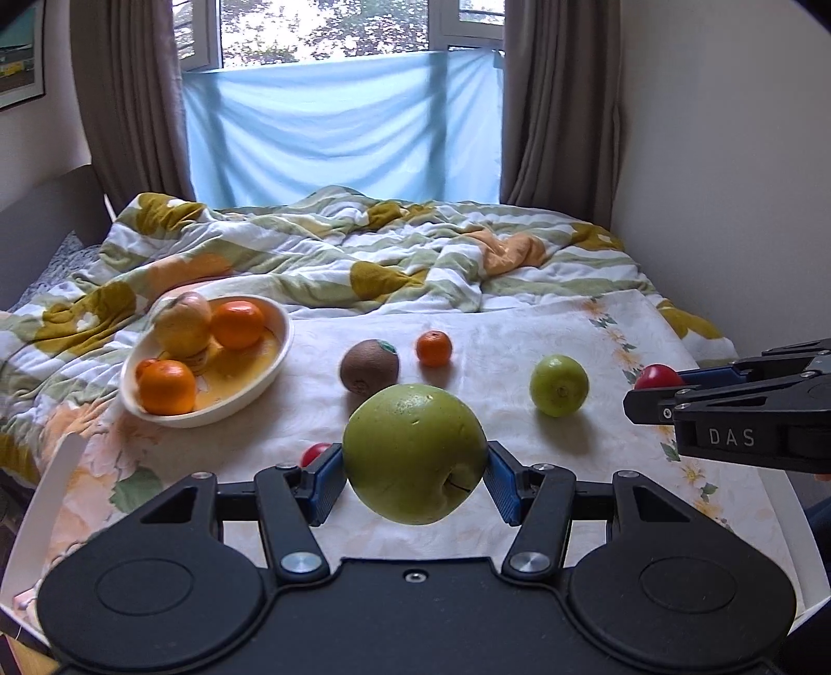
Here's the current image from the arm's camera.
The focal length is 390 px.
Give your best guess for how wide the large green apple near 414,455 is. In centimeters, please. roughly 4.8 cm
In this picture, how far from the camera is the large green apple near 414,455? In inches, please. roughly 4.6 in
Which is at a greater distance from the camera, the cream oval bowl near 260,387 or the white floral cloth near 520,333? the white floral cloth
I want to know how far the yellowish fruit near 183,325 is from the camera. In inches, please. roughly 13.3 in
